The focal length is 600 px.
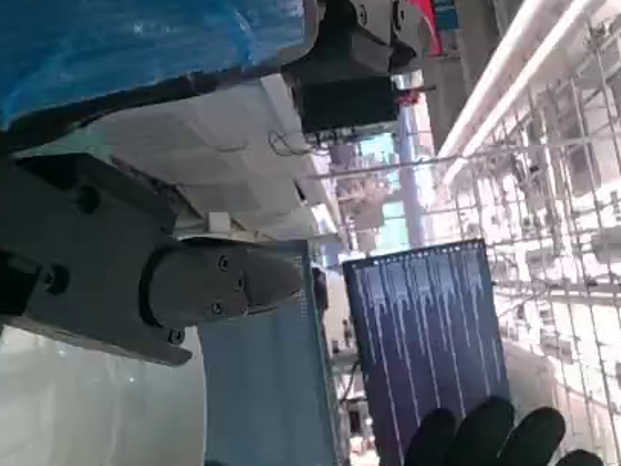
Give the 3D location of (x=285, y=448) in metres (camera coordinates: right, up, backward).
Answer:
(-0.048, -0.414, -1.182)

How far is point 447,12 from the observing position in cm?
458.1

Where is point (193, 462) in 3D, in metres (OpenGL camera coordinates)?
(-0.078, -0.153, -0.411)

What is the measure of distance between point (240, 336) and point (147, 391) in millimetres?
796

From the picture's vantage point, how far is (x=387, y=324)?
149.6 cm

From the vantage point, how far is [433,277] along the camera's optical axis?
1487mm

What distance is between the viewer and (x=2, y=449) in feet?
0.928

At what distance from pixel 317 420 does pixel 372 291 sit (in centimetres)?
40.6

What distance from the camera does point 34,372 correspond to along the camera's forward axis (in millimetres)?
318

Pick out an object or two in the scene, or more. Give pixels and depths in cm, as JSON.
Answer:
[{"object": "plate", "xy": [37, 440], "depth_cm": 31.4}]

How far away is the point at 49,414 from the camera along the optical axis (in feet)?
1.078

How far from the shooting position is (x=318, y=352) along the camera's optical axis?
46.49 inches

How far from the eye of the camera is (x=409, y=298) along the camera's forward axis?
4.893 feet
